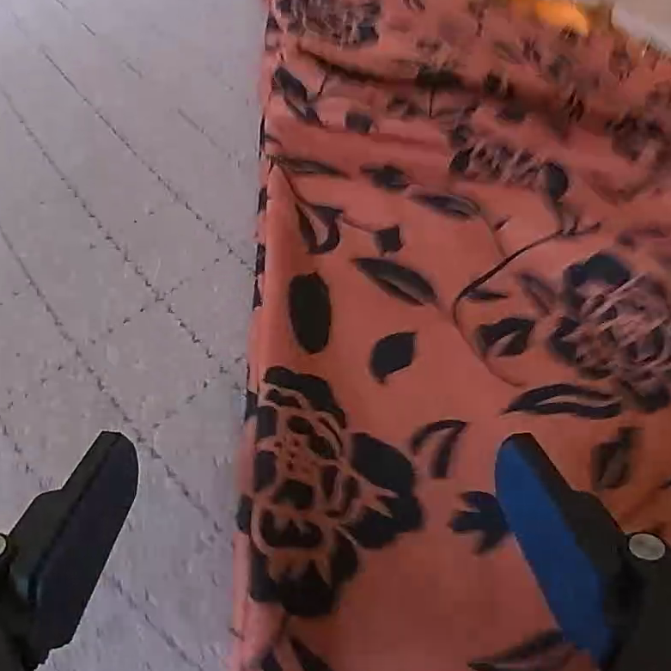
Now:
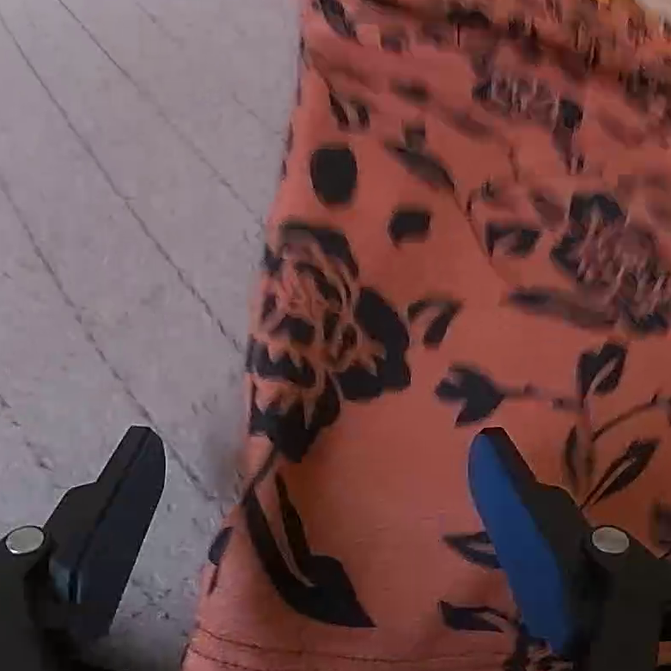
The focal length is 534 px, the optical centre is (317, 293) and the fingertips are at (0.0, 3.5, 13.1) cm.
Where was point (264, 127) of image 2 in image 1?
[224, 243]
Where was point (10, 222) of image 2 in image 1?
out of view
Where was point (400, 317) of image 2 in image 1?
[402, 452]
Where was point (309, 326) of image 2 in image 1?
[308, 488]
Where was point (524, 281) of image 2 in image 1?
[525, 380]
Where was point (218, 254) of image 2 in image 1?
[180, 410]
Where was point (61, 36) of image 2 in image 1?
[5, 138]
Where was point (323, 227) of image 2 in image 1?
[302, 372]
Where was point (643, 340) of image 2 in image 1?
[653, 418]
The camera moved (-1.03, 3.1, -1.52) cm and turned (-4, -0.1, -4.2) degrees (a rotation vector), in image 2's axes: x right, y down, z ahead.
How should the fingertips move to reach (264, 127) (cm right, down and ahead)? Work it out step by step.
Match in image 1: (224, 243)
Lens distortion: too large to triangulate
Estimated depth ≈ 19.7 cm
Right of the camera ≈ -2.1 cm
Down from the camera ≈ -6.4 cm
From the fingertips = (right, down, depth) - fingertips = (-2.1, -6.4, 19.7) - (0.0, 3.5, 13.1) = (-2.1, -9.9, 6.6) cm
Between the fingers? no
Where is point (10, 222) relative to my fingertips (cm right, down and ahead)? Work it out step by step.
Match in image 1: out of view, so can't triangulate
Estimated depth ≈ 15.5 cm
Right of the camera ≈ -10.2 cm
Down from the camera ≈ -2.4 cm
From the fingertips = (right, down, depth) - fingertips = (-10.2, -2.4, 15.5) - (0.0, 3.5, 13.1) = (-10.2, -5.9, 2.4) cm
Between the fingers? no
